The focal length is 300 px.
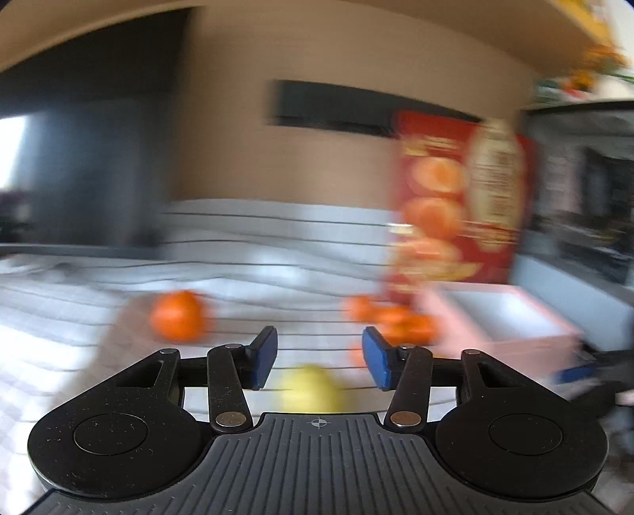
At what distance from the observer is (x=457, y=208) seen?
1.512 ft

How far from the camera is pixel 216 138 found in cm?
49.7

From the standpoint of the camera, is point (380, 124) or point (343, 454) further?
point (380, 124)

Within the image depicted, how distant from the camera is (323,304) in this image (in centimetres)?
50.0

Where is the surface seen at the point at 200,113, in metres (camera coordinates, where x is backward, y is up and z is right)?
(-0.479, 0.279, -0.220)

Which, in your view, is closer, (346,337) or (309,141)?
(346,337)

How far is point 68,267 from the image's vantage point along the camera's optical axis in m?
0.429

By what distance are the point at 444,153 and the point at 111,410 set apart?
53.4 cm

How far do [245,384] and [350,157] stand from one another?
50.1 cm

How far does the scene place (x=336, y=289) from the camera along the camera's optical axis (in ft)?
1.683

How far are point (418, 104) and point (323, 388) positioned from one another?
52.9 centimetres

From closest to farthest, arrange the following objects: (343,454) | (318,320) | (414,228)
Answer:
(343,454), (318,320), (414,228)

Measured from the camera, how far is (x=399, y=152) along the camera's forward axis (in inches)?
18.75

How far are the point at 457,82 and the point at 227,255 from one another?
58.3 centimetres

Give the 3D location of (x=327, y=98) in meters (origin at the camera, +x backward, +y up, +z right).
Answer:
(-0.486, 0.300, 0.018)

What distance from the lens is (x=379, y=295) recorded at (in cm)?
54.4

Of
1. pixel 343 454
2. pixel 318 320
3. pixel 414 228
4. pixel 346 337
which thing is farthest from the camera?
pixel 414 228

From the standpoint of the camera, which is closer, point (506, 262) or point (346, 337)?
point (346, 337)

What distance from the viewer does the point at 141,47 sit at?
315 millimetres

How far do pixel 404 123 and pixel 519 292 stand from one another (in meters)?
0.374

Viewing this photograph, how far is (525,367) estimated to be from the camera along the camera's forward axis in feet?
0.956

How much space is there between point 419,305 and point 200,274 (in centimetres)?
37.9

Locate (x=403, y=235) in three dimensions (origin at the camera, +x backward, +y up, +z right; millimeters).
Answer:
(-503, 46, 151)
